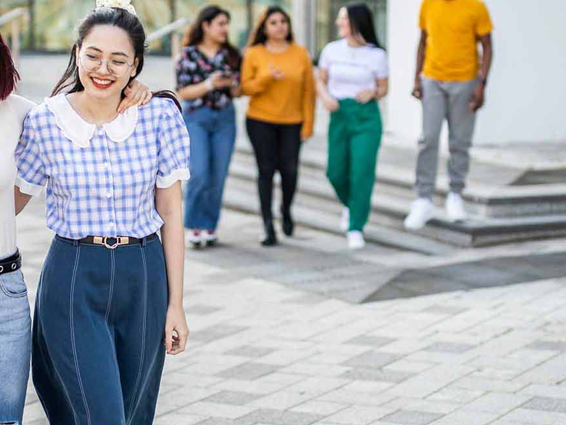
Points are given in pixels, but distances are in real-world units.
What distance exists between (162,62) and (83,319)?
20.5 m

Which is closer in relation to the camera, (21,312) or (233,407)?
(21,312)

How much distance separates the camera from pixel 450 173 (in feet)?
33.7

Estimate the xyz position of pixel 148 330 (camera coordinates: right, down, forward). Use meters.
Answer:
(-0.39, 0.35, 4.07)

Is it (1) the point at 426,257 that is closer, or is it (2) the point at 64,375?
(2) the point at 64,375

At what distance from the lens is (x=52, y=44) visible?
26.1m

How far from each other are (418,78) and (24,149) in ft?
21.4

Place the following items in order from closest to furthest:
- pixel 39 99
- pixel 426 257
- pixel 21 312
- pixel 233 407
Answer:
pixel 21 312, pixel 233 407, pixel 426 257, pixel 39 99

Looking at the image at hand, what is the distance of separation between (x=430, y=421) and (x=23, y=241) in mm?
5331

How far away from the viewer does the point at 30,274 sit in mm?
9338

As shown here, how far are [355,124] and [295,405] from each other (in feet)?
13.2

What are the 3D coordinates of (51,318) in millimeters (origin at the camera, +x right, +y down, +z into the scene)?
(-661, 301, 3959)

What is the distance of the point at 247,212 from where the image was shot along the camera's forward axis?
39.5 feet

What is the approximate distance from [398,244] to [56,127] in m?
6.46

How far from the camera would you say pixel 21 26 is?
25.5 meters

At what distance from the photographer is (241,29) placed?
24.0 meters

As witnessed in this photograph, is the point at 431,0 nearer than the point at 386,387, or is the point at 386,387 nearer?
the point at 386,387

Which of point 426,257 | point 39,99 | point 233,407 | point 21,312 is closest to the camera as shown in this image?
point 21,312

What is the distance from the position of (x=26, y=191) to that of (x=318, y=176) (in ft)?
27.3

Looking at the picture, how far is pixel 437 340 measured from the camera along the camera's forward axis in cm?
742

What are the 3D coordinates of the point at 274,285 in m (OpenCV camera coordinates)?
(-0.05, 0.47, 8.96)

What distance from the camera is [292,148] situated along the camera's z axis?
1030 centimetres

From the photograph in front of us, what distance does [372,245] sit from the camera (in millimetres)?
10444
